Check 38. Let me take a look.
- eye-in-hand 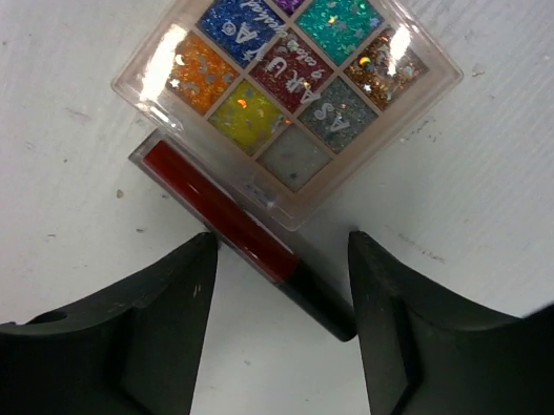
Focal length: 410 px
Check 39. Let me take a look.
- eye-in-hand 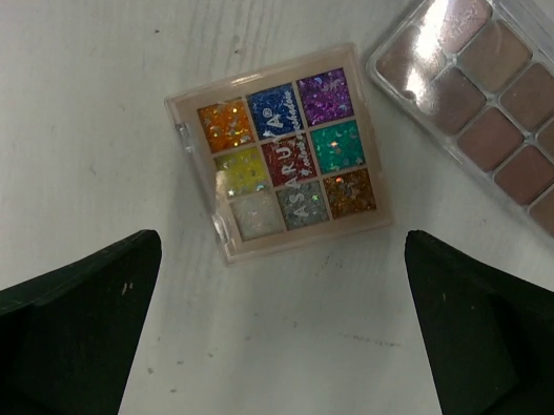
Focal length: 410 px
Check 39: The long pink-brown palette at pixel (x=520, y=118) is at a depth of 14.5 centimeters.
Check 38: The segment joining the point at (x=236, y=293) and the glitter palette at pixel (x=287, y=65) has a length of 8.9 centimeters.
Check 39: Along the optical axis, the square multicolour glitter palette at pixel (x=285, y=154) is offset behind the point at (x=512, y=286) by 6.9 centimeters.
